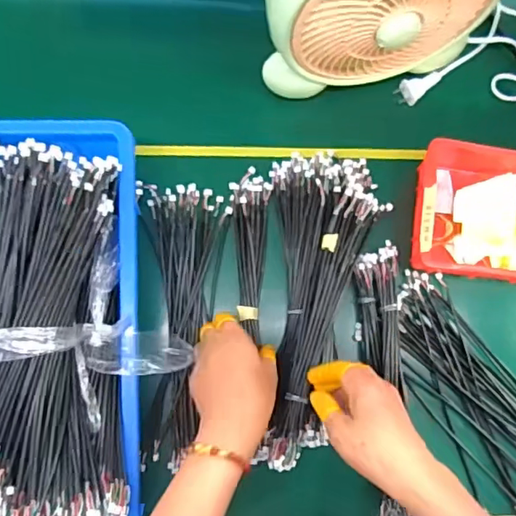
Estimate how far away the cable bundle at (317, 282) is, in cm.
52.8
